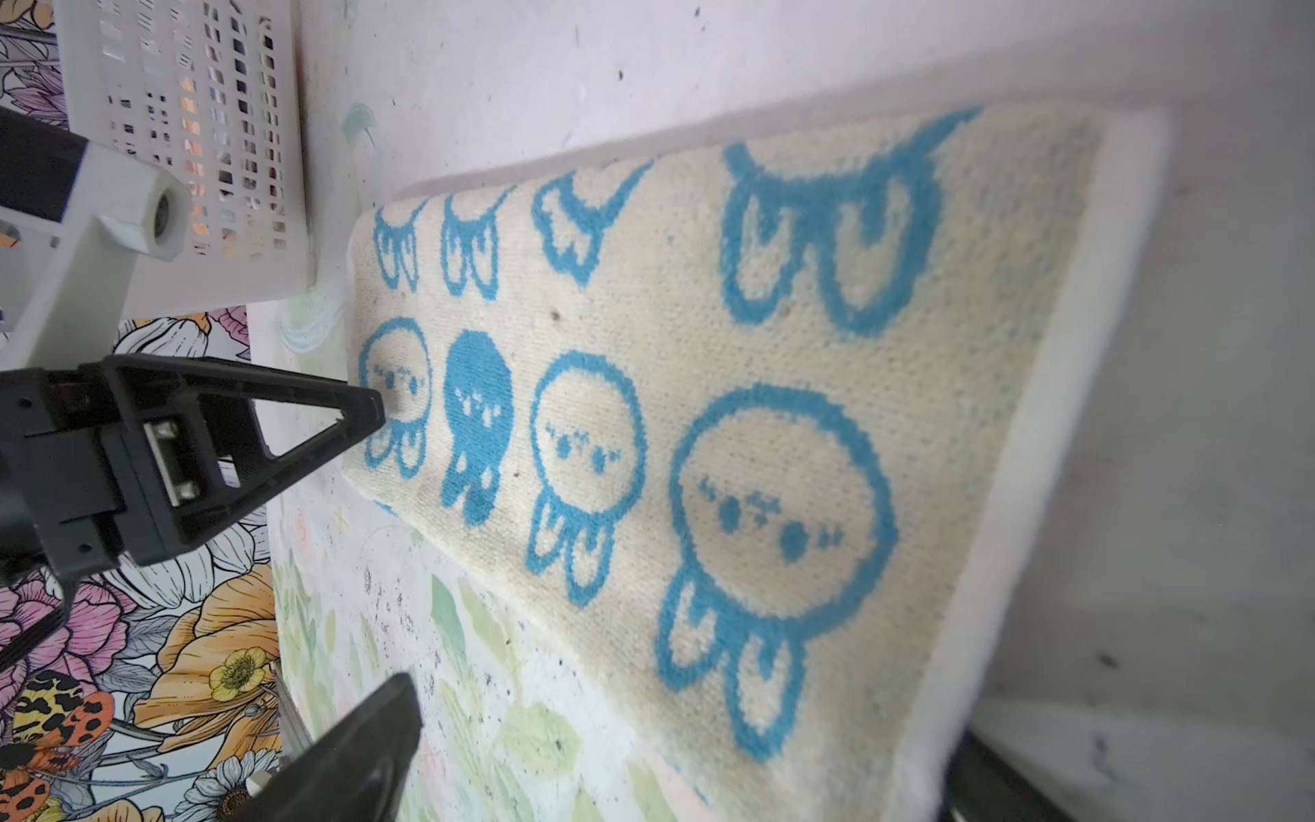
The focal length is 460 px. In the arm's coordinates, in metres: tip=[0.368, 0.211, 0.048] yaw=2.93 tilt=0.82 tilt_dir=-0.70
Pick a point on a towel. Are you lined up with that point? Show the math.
Towel: pixel (733, 372)
Where the gripper would land if lowered straight down: (691, 660)
Offset right in the image ≈ 0.008 m
Offset up in the image ≈ 0.061 m
Image right, in the arm's axes = (cos(yaw), sin(yaw)) = (cos(2.93), sin(2.93)) = (-0.978, 0.210)
Image up, in the arm's axes = (-sin(yaw), cos(yaw)) = (-0.210, -0.978)
Move = offset right × image right + offset up × image up = 0.008 × (-0.978, 0.210) + 0.061 × (-0.210, -0.978) = (-0.021, -0.058) m
Target = tip + move = (0.368, 0.211) + (-0.021, -0.058) = (0.347, 0.153) m
Distance to move = √((-0.021)² + (-0.058)²) = 0.062 m
Lined up (within 0.02 m)? 0.062 ≥ 0.02, so no
